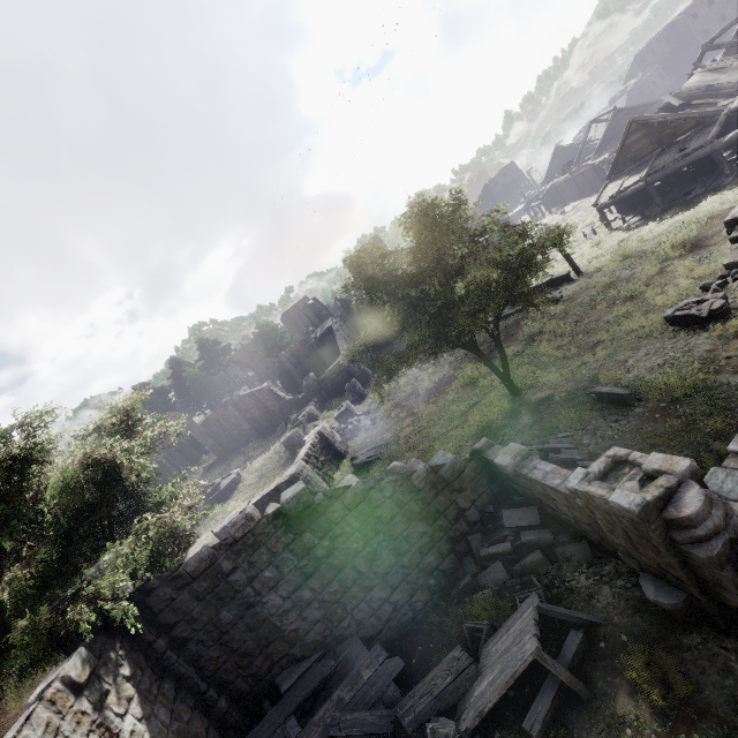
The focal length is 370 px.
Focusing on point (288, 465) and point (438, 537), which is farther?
point (288, 465)

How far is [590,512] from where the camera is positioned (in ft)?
21.7

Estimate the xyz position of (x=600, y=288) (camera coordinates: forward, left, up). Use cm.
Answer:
(2089, -1309, 454)

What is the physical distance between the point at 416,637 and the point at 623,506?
668 centimetres

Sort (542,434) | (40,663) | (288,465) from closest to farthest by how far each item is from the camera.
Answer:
(40,663), (542,434), (288,465)

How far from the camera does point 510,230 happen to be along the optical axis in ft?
47.2

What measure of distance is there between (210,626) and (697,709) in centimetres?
903

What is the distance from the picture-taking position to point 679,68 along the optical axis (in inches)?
2162

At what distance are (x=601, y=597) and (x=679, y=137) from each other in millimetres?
32349

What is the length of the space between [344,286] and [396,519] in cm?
1052

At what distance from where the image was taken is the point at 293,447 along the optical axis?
2972 centimetres

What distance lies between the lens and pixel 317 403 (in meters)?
36.9

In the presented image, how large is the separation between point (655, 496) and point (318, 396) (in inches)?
1331

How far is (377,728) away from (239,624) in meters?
3.68

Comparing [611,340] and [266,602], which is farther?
[611,340]

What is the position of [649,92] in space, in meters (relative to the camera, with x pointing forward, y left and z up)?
(50.44, -38.38, 37.75)

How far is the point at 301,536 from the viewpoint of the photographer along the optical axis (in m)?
9.12

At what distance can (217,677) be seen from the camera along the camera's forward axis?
8500mm

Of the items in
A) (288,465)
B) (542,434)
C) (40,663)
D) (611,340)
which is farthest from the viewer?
(288,465)

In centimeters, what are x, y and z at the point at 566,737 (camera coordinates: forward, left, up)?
(574, -308, -573)

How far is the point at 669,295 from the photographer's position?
53.2ft

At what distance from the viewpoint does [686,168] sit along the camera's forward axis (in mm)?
26484

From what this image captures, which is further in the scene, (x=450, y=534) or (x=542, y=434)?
(x=542, y=434)
